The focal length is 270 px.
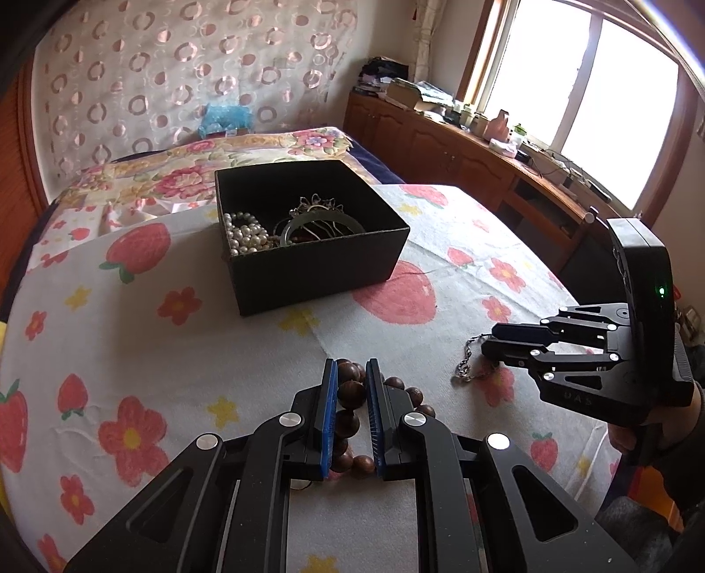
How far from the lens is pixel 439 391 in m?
0.17

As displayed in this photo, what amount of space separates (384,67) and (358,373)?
2.22m

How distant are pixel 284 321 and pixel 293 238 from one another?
77 millimetres

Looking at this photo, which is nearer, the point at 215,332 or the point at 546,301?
the point at 215,332

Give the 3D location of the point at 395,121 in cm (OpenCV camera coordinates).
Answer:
(28.7, -118.8, 151.0)

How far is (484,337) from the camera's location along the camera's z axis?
8.50 inches

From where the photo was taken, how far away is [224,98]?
4.374 ft

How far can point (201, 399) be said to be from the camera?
0.14 metres

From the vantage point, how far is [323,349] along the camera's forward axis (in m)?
0.18

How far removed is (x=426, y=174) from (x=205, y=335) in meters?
1.62

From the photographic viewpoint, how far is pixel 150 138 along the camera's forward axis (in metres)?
1.20

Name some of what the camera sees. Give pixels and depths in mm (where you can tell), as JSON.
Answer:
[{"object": "black open box", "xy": [308, 229], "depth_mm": 231}, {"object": "chain", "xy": [466, 365]}, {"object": "brown wooden bead bracelet", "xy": [350, 398]}, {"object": "floral cover", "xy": [184, 171], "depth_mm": 832}, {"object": "wooden cabinet", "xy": [462, 145], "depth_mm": 1198}]

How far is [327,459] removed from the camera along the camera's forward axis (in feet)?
0.22

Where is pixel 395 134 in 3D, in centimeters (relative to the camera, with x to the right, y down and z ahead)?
(29.0, -110.1, 155.3)

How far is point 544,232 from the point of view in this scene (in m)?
1.00

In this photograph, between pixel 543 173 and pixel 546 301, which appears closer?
pixel 546 301

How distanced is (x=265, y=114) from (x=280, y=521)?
7.063 feet

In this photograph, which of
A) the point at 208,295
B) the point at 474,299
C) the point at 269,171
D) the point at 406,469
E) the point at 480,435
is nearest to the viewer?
the point at 406,469
